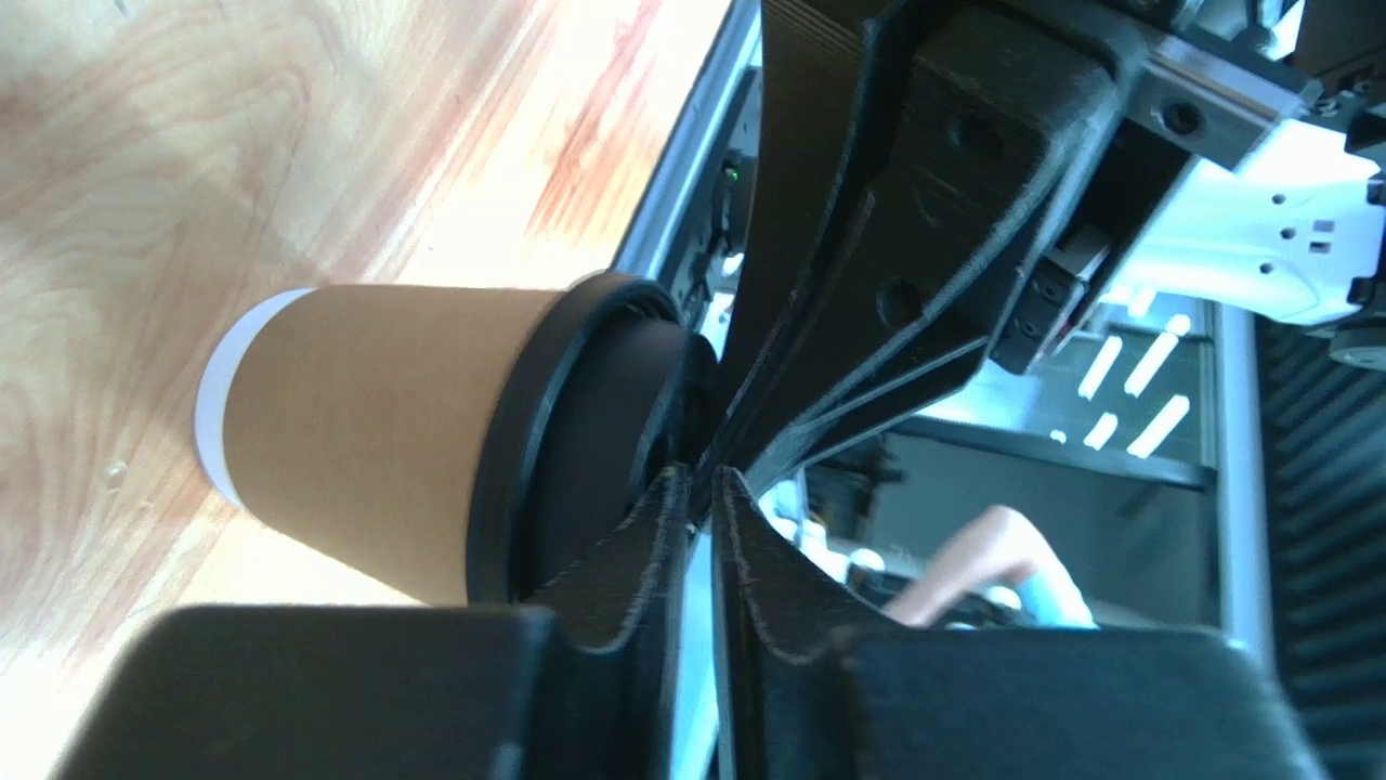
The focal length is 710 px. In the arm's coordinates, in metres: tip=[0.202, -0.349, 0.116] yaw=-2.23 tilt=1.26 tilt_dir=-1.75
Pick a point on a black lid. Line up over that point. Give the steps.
Black lid: pixel (593, 431)
Going straight down, the gripper lands at: (303, 405)
Error right in the image ≈ -0.022 m (measured in the arm's xy plane; from this camera angle, the point appears right of the landing spot)
Error up in the image ≈ 0.021 m (measured in the arm's xy plane; from this camera angle, the point appears below the landing spot)
Image right, in the arm's axes = (cos(yaw), sin(yaw)) = (cos(-2.23), sin(-2.23)) = (-0.612, -0.790)
Image up, in the arm's axes = (-sin(yaw), cos(yaw)) = (0.790, -0.612)
Move = error right × image right + error up × image up = -0.022 × (-0.612, -0.790) + 0.021 × (0.790, -0.612) = (0.030, 0.005) m
Target = tip + move = (0.202, -0.349) + (0.030, 0.005) = (0.232, -0.344) m
Distance to move = √(0.030² + 0.005²) = 0.030 m
Lined up to begin with (within 0.02 m)? 0.030 ≥ 0.02, so no
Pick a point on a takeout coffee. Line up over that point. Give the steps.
Takeout coffee: pixel (375, 431)
Going straight down, the gripper lands at: (303, 405)
Error right in the image ≈ -0.031 m (measured in the arm's xy plane; from this camera angle, the point appears right of the landing spot)
Error up in the image ≈ 0.018 m (measured in the arm's xy plane; from this camera angle, the point appears below the landing spot)
Image right, in the arm's axes = (cos(yaw), sin(yaw)) = (cos(-2.23), sin(-2.23)) = (-0.612, -0.790)
Image up, in the arm's axes = (-sin(yaw), cos(yaw)) = (0.790, -0.612)
Move = error right × image right + error up × image up = -0.031 × (-0.612, -0.790) + 0.018 × (0.790, -0.612) = (0.033, 0.013) m
Target = tip + move = (0.202, -0.349) + (0.033, 0.013) = (0.235, -0.336) m
Distance to move = √(0.033² + 0.013²) = 0.035 m
Lined up to begin with (within 0.02 m)? 0.035 ≥ 0.02, so no
